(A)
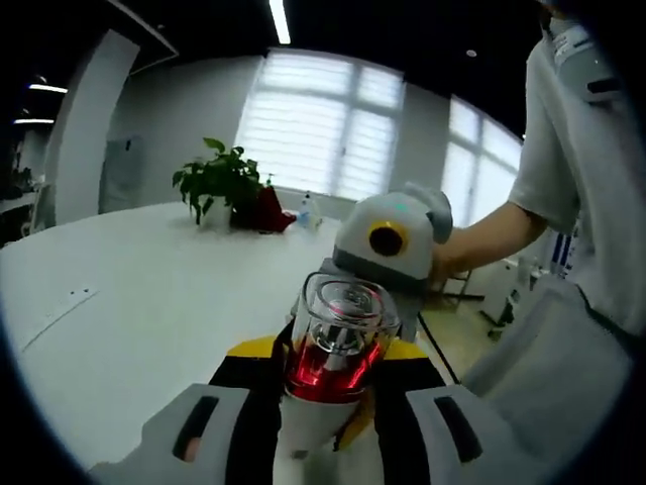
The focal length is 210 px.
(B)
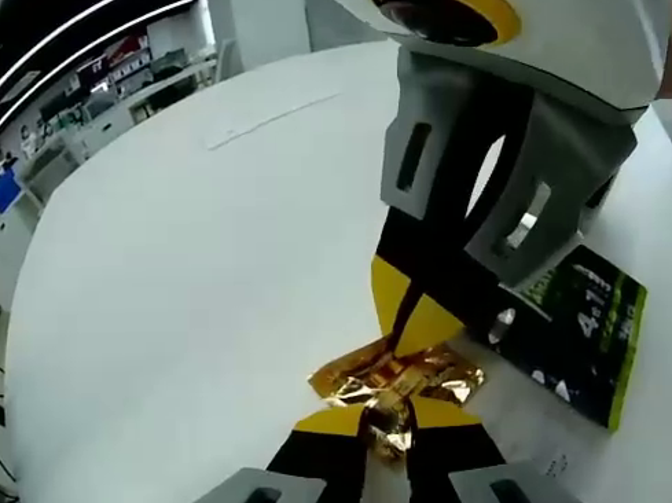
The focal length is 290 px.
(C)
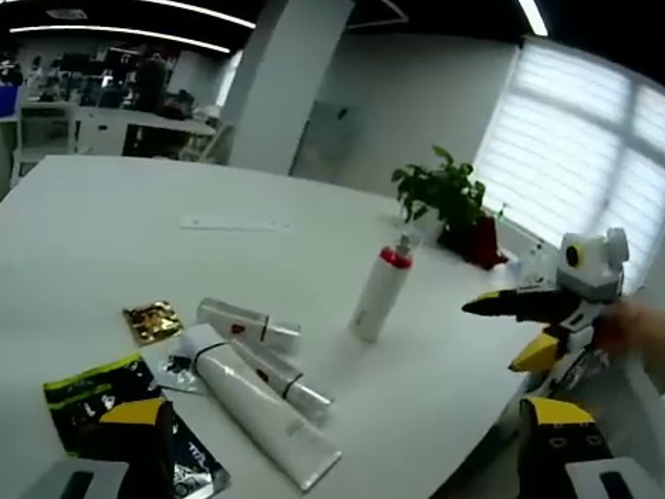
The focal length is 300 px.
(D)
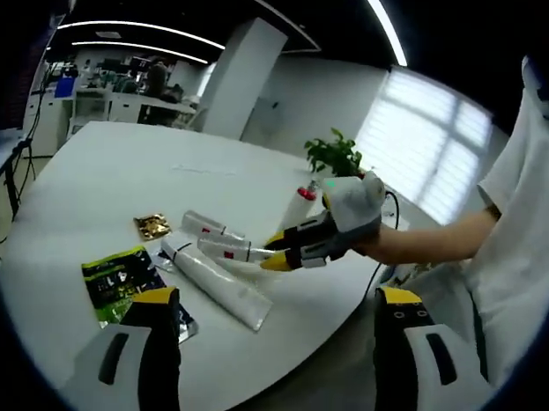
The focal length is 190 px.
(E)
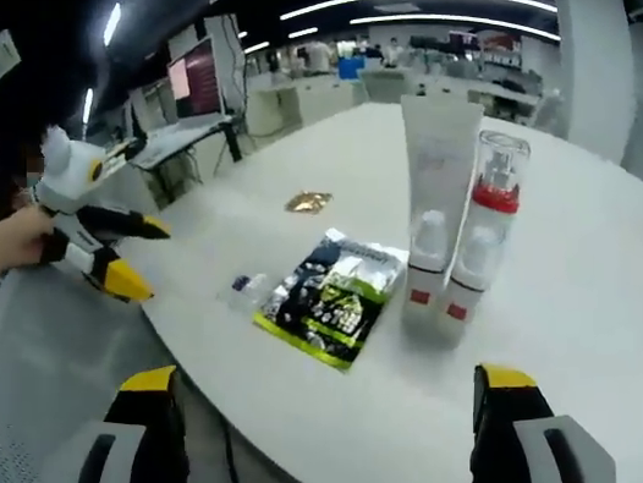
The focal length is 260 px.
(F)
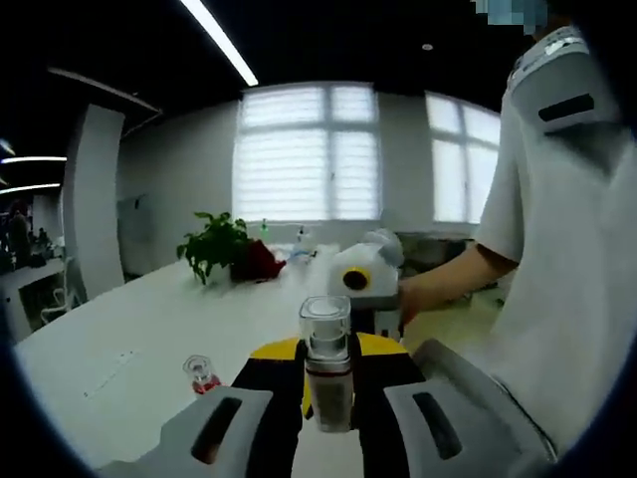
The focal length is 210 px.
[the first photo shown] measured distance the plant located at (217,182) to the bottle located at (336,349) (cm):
74.7
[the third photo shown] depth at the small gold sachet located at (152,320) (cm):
30.1
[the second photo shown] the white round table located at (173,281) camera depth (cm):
19.9
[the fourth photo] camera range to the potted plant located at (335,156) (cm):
100.7
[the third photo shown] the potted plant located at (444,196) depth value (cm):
101.3
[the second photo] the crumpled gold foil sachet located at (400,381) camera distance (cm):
12.7
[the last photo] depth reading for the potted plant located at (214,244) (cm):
84.8
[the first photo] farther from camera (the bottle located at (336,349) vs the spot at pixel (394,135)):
spot at pixel (394,135)
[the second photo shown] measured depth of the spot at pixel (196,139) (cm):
41.1
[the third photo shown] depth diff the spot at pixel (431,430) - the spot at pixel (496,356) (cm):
-19.8
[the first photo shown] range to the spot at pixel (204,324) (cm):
25.7
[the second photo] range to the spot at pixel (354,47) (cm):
91.9
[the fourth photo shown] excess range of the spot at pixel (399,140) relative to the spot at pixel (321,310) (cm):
173.6
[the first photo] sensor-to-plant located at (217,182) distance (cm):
66.0
